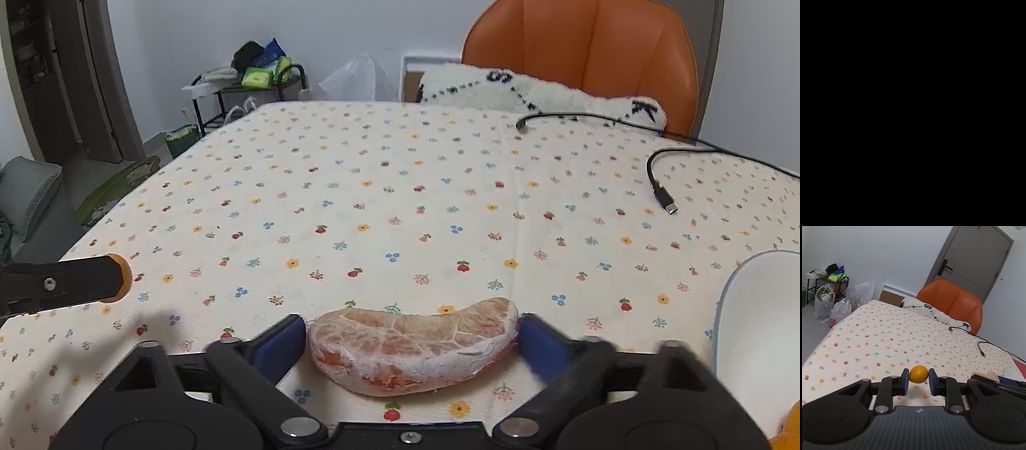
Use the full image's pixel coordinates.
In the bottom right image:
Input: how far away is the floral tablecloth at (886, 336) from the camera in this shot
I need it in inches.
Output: Maybe 11.3 in.
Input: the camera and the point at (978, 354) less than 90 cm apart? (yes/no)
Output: Yes
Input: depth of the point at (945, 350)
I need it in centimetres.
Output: 33.6 cm, roughly.
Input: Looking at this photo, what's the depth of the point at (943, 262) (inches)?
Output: The depth is 53.6 in.
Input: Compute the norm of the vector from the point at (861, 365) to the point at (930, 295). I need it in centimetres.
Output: Just about 74.0 cm.
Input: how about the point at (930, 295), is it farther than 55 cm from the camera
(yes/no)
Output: Yes
